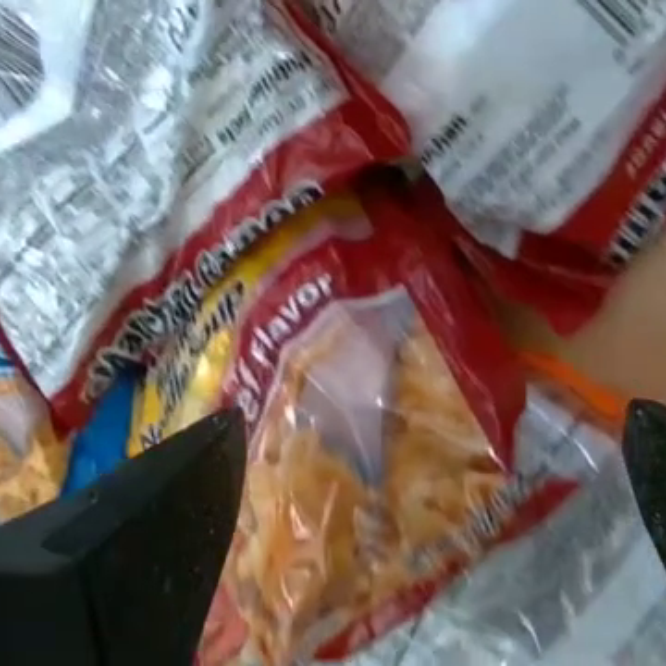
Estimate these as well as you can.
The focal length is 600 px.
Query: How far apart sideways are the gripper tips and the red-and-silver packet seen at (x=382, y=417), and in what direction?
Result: 10 millimetres to the left
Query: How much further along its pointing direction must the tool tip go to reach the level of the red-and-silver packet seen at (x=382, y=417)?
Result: 13 millimetres
